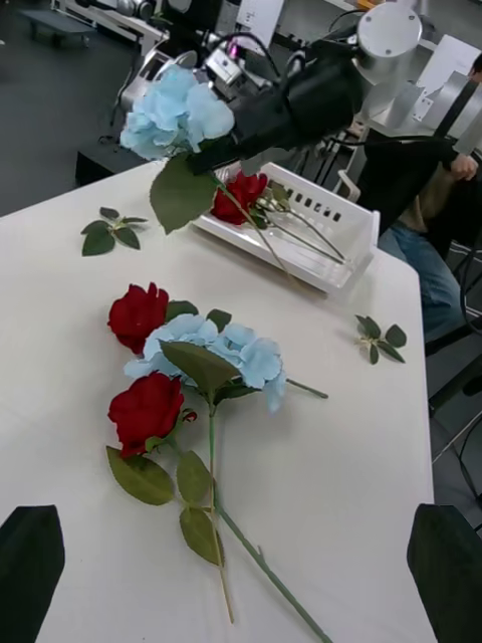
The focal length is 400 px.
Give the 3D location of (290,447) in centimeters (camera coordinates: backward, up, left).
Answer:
(-47.3, -15.2, -6.2)

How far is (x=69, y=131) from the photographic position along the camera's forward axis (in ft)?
9.404

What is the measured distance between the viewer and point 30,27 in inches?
181.01

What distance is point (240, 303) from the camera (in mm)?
655

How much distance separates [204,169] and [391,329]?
457 mm

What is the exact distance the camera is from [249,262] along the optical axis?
76.4cm

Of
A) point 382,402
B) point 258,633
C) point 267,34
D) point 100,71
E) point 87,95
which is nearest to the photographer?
point 258,633

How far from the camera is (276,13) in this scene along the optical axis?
242.2cm

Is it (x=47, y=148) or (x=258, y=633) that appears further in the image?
(x=47, y=148)

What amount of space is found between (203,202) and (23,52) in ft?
15.220

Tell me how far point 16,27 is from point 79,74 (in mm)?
1292

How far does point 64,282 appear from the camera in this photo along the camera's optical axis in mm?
549

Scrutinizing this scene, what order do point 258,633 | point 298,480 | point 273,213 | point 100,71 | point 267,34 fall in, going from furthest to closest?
point 100,71 → point 267,34 → point 273,213 → point 298,480 → point 258,633

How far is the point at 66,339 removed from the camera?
0.479m

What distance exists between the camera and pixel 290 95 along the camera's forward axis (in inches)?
16.95

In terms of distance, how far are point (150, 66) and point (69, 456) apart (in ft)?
6.913

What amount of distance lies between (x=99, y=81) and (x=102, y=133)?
140.0cm

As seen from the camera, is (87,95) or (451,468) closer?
(451,468)

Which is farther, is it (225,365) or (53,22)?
(53,22)

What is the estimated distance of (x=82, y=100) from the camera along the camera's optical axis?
342.4 centimetres

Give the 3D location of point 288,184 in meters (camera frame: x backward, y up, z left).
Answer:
(-0.910, 0.318, -0.115)

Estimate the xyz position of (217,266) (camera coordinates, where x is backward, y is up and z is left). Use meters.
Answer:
(-0.715, 0.100, 0.039)

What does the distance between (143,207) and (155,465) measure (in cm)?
54.7
